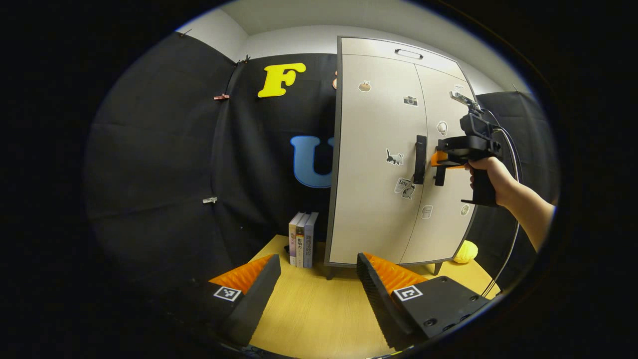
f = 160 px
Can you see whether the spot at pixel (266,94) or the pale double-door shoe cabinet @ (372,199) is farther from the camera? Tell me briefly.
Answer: My answer is the spot at pixel (266,94).
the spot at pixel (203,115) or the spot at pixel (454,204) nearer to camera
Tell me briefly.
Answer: The spot at pixel (454,204) is closer to the camera.
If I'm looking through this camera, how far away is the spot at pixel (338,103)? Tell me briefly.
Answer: It's about 404 mm away.
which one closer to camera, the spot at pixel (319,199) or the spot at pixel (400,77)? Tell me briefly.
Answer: The spot at pixel (400,77) is nearer the lens.
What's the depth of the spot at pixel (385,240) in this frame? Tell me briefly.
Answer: It's about 451 mm away.
